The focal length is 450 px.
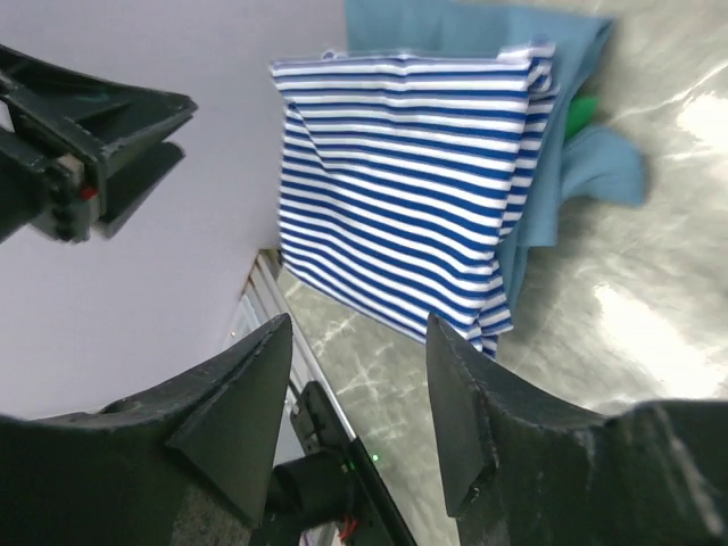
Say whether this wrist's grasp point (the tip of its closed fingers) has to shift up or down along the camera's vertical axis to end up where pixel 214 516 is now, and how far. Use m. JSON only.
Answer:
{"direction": "down", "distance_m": 0.025}

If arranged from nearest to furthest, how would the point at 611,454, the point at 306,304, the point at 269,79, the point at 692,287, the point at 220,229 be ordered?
the point at 611,454 → the point at 692,287 → the point at 269,79 → the point at 306,304 → the point at 220,229

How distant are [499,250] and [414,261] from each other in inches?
2.15

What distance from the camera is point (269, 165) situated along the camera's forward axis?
49.8cm

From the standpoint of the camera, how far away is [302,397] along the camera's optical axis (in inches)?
18.94

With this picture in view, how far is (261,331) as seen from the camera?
0.126 m

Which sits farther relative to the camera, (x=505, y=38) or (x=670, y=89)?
(x=505, y=38)

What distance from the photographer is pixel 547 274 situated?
27.4 cm

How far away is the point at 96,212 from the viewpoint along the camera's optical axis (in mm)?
246

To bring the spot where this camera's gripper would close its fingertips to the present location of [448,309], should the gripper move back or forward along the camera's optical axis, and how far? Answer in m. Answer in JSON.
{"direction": "forward", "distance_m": 0.113}

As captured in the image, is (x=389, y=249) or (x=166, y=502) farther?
(x=389, y=249)

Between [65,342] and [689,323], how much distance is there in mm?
614

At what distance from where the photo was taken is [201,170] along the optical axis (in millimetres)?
464

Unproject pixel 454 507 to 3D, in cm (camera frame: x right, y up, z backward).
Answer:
(1.8, -5.1, -9.6)

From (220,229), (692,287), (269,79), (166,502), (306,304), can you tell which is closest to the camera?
(166,502)

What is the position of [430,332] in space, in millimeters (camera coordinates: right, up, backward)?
(17, -19, -134)

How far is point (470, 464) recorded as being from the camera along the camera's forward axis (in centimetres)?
7.9

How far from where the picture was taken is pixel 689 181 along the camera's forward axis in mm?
216

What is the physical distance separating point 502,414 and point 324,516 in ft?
1.240

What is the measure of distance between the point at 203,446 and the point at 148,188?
273mm

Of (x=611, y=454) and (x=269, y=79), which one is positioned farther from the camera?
(x=269, y=79)

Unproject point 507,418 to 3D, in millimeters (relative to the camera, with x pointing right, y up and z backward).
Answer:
(20, -22, -66)

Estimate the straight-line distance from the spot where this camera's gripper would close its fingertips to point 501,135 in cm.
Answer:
13.2

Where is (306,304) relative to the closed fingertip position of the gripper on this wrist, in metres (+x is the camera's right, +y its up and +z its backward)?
(-0.068, -0.018, -0.343)

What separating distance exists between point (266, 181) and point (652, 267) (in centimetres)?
40.0

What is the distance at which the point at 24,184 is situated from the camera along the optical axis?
0.710 ft

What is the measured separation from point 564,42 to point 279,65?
186 mm
